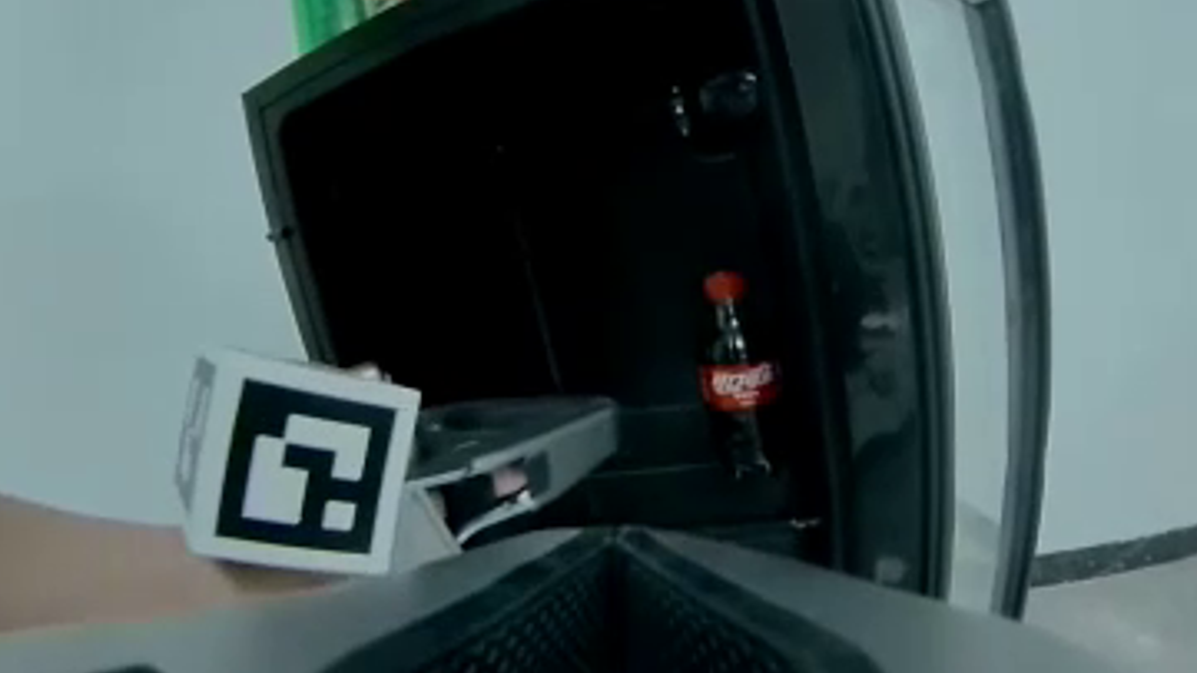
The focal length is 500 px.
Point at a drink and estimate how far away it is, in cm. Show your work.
Location: (744, 386)
Opposite edges: (727, 272), (752, 472)
Size in pixels = √((752 - 727)² + (472 - 272)²) = 202 px
Actual size ≈ 14.5 cm
Depth = focal length · actual size / size in pixels = 500 · 14.5 / 202 = 35.9 cm
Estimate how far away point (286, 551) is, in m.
0.12
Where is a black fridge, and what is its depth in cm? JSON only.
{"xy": [767, 71], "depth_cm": 22.0}
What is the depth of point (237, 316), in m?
0.78
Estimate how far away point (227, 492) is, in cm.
11.4
